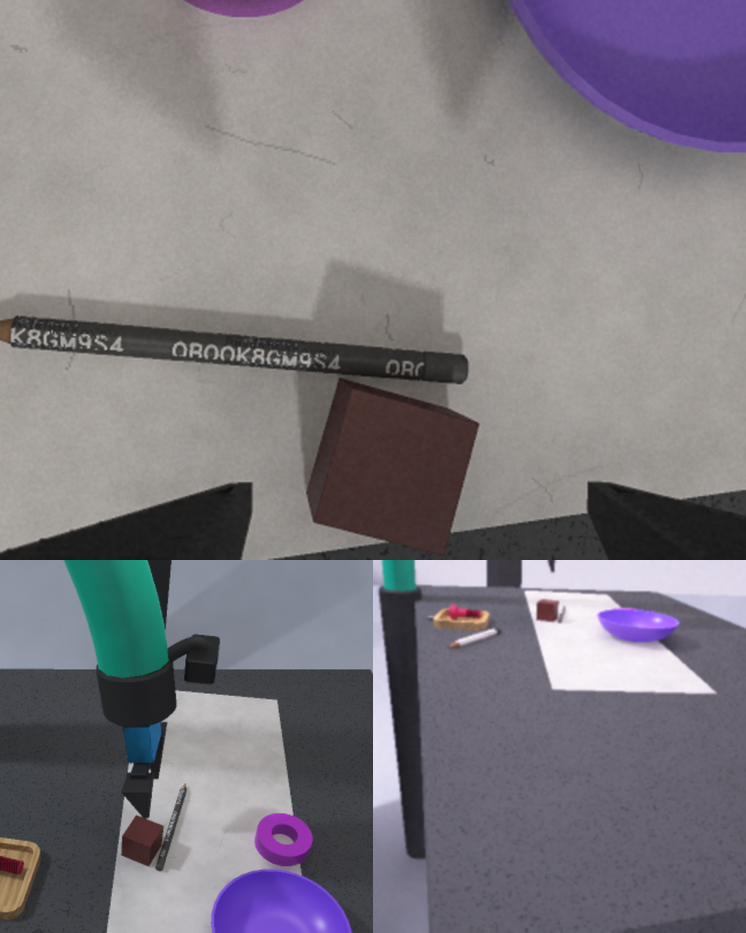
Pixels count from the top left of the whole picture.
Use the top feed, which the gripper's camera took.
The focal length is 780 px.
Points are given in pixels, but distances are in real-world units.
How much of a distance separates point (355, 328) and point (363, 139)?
0.059 m

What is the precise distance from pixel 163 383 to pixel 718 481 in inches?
7.09

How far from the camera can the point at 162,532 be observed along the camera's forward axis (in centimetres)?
11.5

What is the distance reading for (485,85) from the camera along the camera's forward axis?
9.84 inches

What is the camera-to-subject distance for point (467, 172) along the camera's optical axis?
0.248 metres

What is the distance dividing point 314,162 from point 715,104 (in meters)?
0.129

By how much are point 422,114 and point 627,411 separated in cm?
11.6

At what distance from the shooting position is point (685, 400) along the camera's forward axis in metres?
0.254

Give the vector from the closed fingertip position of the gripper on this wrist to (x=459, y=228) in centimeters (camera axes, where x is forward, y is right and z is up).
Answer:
(9.5, 1.8, 5.8)

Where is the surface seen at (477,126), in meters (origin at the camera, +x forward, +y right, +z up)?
(0.249, 0.034, 0.049)

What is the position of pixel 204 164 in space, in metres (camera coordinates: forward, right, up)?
(0.236, -0.051, 0.035)

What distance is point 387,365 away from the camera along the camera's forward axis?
232 millimetres

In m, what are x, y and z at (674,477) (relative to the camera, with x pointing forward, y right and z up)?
(0.252, 0.098, -0.064)

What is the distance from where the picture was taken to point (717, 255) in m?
0.258

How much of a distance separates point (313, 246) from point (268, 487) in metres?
0.074

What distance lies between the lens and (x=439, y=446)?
0.206 metres

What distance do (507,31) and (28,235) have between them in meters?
0.160

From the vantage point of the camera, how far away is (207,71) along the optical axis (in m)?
0.238

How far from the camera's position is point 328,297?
9.43 inches
